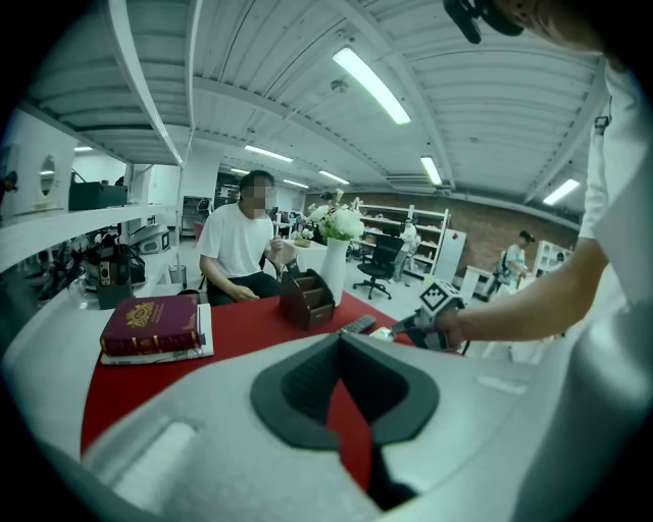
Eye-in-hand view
Q: Depth reading at the point at (378,129)? Tell me briefly.
A: 2.25 m or so.
Q: Depth of the point at (442,289) from the viewer? Tell me briefly.
A: Maybe 0.30 m.
Q: Distance of the point at (252,138) from the lens? Tell me briefly.
A: Maybe 2.96 m.
